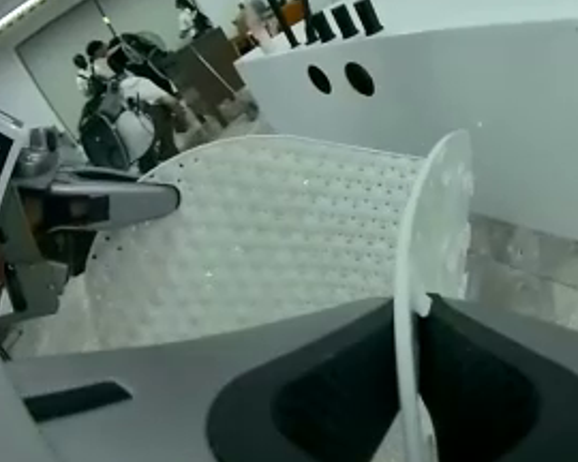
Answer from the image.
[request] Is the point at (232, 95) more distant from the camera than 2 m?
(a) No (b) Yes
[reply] (b)
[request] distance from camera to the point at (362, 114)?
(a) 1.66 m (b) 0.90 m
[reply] (b)
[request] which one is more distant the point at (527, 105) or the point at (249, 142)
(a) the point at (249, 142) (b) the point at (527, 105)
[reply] (b)
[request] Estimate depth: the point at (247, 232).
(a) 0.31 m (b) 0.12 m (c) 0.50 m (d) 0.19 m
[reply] (a)
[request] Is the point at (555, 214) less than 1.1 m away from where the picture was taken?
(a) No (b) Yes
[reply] (b)
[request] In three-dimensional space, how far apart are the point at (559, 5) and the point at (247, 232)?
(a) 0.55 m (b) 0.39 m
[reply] (a)
